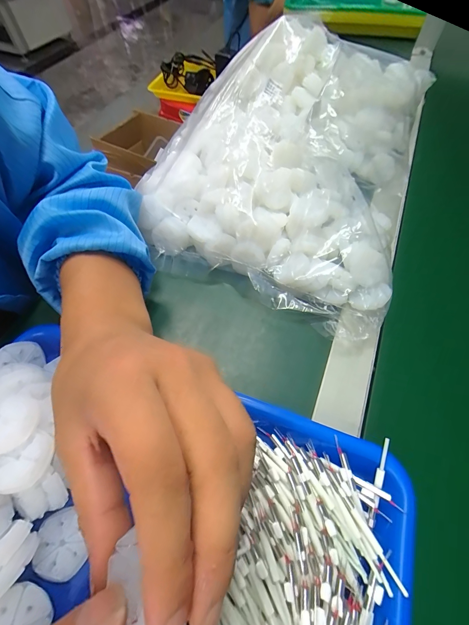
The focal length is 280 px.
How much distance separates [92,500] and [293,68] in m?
0.509

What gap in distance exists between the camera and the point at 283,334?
0.912 feet

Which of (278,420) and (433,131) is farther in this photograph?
(433,131)

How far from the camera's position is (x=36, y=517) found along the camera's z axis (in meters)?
0.186

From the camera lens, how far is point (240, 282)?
30.3 centimetres

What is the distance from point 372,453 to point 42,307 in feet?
1.093

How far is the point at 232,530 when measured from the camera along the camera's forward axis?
0.103 m

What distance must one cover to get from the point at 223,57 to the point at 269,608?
1030 mm

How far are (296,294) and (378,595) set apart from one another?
218 millimetres

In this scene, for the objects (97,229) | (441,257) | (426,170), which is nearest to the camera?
(97,229)

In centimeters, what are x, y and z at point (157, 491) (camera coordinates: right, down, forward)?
(-2.6, 6.1, 9.5)

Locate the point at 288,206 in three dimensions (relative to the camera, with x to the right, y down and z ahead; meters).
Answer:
(0.059, -0.114, 0.302)

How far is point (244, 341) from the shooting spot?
0.910 feet

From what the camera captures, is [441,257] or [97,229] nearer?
[97,229]

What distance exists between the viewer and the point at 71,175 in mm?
252

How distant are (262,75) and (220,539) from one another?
0.472m

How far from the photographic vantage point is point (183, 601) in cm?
9.2

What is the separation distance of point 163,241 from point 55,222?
110mm

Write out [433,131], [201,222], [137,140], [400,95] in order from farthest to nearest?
[137,140] > [433,131] > [400,95] > [201,222]

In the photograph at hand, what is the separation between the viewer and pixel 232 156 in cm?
30.6

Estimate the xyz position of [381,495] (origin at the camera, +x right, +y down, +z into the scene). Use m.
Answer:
(0.098, 0.122, 0.186)

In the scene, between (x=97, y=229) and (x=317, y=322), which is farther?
(x=317, y=322)

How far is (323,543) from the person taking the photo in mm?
177
